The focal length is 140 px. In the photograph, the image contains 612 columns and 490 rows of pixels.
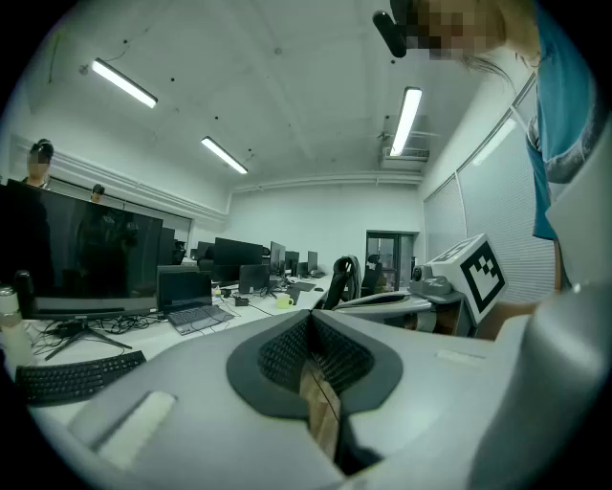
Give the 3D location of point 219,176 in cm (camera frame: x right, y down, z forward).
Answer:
(-242.8, -178.9, 340.5)

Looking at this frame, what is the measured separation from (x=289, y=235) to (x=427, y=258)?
3.025m

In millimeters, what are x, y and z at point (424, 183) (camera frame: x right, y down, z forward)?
(2377, -1201, 2376)

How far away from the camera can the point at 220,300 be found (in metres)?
0.864

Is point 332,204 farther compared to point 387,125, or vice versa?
point 332,204

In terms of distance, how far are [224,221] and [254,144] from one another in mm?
2358

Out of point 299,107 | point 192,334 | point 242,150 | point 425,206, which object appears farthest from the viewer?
point 242,150

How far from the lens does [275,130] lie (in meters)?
2.339

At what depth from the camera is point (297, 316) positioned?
0.319ft

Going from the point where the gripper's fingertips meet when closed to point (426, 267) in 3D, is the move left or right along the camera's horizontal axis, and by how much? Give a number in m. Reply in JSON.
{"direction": "right", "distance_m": 0.138}

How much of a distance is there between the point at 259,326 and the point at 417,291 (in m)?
0.180

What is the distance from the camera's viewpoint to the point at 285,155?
3048 millimetres

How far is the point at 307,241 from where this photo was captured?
325.2 centimetres

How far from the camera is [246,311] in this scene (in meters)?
0.802

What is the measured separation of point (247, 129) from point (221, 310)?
3083mm

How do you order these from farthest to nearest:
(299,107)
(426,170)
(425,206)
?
(425,206)
(426,170)
(299,107)

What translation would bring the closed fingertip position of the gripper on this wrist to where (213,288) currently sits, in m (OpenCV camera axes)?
(-0.752, 0.317, 0.884)

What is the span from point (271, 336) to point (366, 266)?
2.831 m

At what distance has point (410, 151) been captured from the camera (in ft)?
6.836

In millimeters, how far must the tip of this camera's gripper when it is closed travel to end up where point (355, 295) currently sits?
1230

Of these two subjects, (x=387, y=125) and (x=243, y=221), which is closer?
(x=387, y=125)

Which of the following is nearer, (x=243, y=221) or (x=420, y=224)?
(x=420, y=224)

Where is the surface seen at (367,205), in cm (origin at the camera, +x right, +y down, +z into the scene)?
(132.1, -81.1, 302.3)

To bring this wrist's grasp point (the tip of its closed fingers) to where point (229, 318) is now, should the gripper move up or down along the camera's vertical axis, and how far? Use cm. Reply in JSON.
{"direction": "down", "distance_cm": 36.0}

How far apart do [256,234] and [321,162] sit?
242.0 cm

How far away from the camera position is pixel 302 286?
65.20 inches

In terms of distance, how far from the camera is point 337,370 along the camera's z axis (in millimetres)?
68
